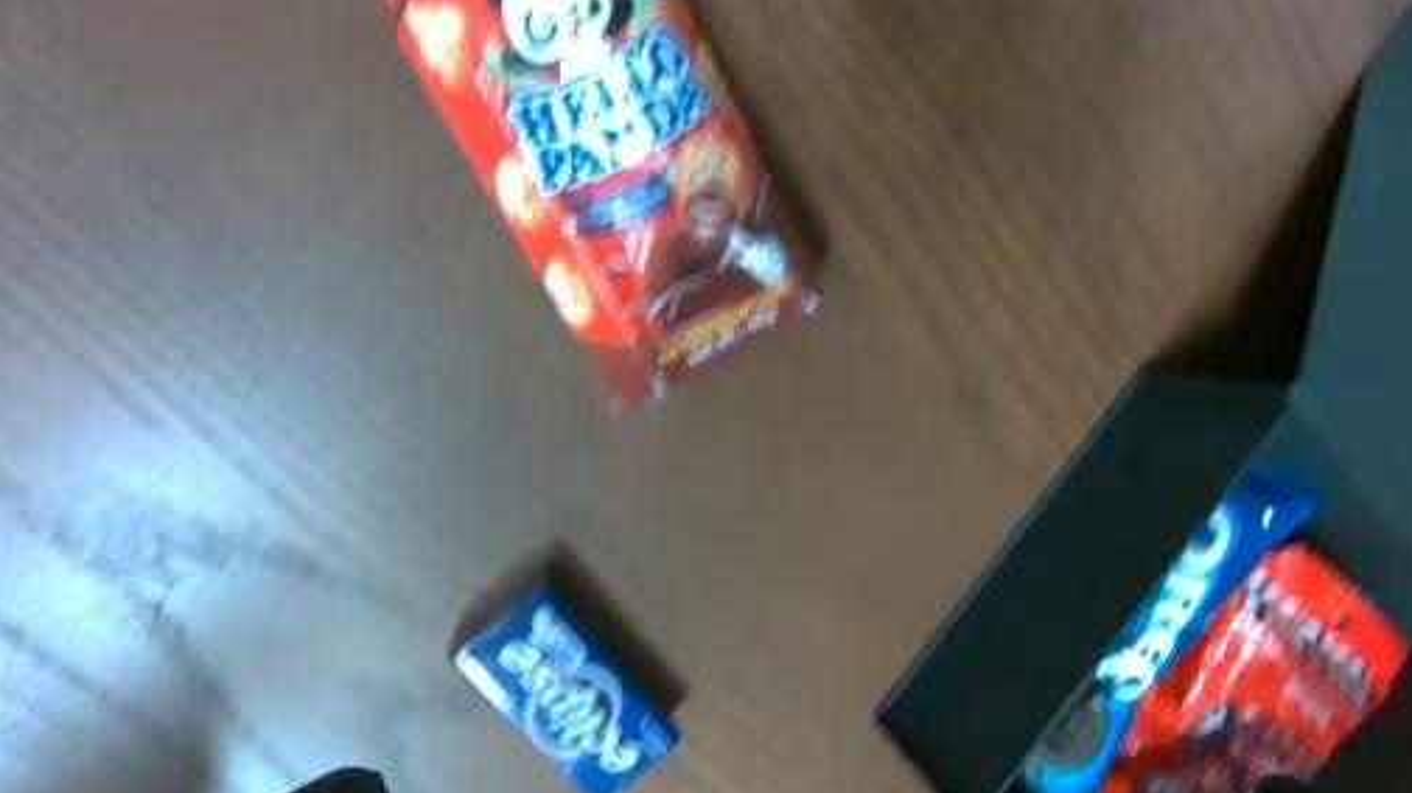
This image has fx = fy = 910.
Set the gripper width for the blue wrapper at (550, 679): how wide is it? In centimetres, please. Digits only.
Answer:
3.6
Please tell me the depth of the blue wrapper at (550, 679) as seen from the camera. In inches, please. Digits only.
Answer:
11.9
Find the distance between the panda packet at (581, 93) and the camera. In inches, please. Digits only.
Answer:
9.8
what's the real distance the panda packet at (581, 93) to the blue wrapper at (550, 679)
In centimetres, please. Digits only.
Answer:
18.0
